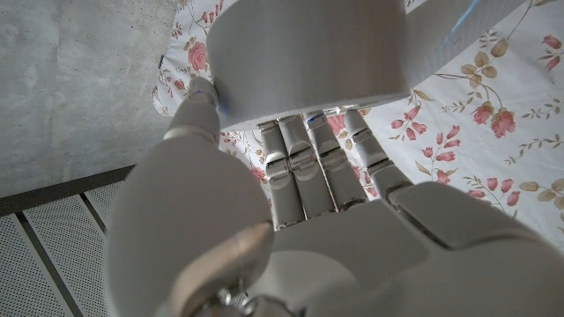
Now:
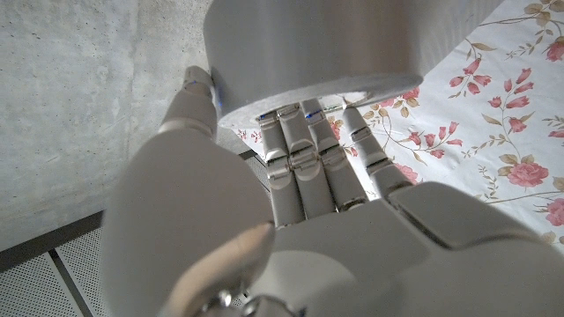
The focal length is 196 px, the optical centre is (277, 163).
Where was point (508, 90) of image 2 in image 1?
[439, 142]
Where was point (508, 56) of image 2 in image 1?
[442, 110]
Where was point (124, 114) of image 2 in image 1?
[45, 86]
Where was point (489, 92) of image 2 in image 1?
[423, 141]
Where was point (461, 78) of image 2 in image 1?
[401, 122]
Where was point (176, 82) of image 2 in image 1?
[122, 60]
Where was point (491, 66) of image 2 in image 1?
[428, 116]
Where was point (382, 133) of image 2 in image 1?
hidden
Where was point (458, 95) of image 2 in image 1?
[397, 138]
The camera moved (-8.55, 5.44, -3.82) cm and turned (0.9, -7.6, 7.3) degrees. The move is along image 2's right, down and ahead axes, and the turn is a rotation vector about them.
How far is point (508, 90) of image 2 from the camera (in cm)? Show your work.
In image 1: (439, 142)
Lens distortion: small, but non-square pixels can throw off triangulation
Depth by eye ~ 37.0 cm
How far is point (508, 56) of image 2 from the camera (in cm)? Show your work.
In image 1: (442, 110)
Lens distortion: small, but non-square pixels can throw off triangulation
Depth by eye ~ 36.1 cm
